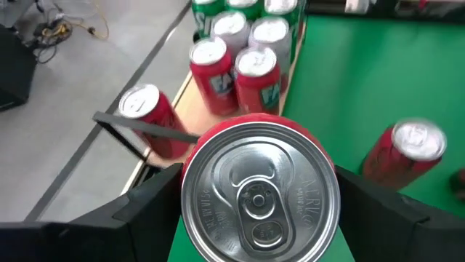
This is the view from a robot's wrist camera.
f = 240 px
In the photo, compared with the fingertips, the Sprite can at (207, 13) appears higher.
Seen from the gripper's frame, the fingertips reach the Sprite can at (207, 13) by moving 2 inches left, 4 inches up and 14 inches forward.
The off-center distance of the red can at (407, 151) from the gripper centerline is 7 inches right.
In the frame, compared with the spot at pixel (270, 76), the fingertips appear lower.
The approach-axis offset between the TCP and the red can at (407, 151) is 6 inches.
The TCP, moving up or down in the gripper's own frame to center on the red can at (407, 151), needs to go 2 inches down.
